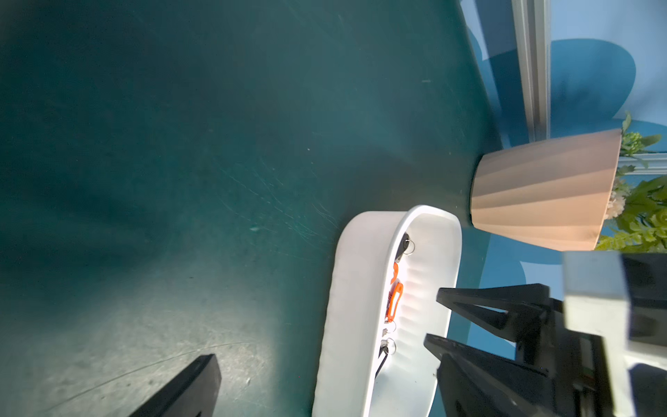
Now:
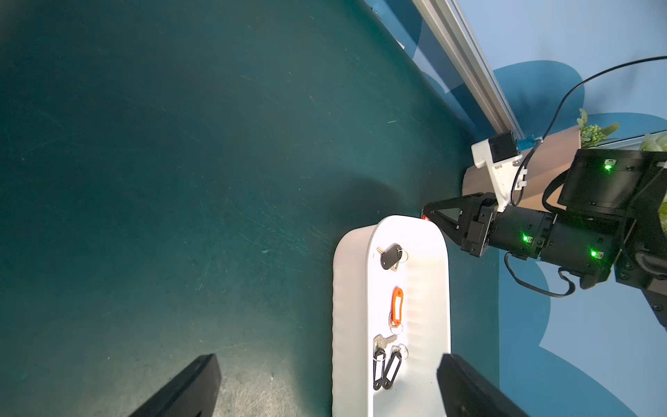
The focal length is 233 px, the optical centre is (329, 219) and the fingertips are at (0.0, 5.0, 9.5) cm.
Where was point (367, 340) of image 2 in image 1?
[374, 346]
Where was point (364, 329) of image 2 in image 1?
[370, 335]
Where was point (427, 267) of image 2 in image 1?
[436, 264]
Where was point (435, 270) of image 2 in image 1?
[444, 270]
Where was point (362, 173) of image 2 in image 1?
[382, 141]
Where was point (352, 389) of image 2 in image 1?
[339, 393]
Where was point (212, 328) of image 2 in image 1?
[171, 328]
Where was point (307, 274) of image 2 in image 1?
[303, 262]
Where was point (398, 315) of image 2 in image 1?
[393, 310]
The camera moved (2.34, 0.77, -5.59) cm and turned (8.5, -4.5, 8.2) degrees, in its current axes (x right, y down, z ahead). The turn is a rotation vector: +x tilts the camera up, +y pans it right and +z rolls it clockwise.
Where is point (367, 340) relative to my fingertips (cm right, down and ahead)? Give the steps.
Match in image 1: (374, 346)
Lens distortion: small
Without the rotation = (374, 346) rotated by (-8.5, 4.5, -8.2) degrees = (422, 388)
Disparity in x = 422 − 367 = 55 px
Pixels from centre = 422 − 329 = 93 px
Depth = (focal length × move right − pixels from centre × move ahead) / disparity = (233 × 2.34 − 93 × (-5.59)) / 55 = (545.22 − (-519.87)) / 55 = 1065.09 / 55 = 19.4 cm
Right of the camera ≈ 3.2 cm
Down from the camera ≈ 9.4 cm
Offset = (right, down, depth) − fingertips = (3.2, 9.4, 19.4) − (0.0, 5.0, 9.5) = (3.2, 4.4, 9.9) cm
If I closed now, would that point be between the fingertips? no
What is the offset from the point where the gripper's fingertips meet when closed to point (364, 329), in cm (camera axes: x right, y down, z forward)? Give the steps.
Match in image 1: (370, 335)
Lens distortion: small
Without the rotation = (370, 335) rotated by (-8.5, 4.5, -8.2) degrees = (415, 375)
Disparity in x = 415 − 364 = 51 px
Pixels from centre = 415 − 329 = 86 px
Depth = (focal length × move right − pixels from centre × move ahead) / disparity = (233 × 2.34 − 86 × (-5.59)) / 51 = (545.22 − (-480.74)) / 51 = 1025.96 / 51 = 20.1 cm
Right of the camera ≈ 3.0 cm
Down from the camera ≈ 8.9 cm
Offset = (right, down, depth) − fingertips = (3.0, 8.9, 20.1) − (0.0, 5.0, 9.5) = (3.0, 3.9, 10.6) cm
If I closed now, would that point be between the fingertips? no
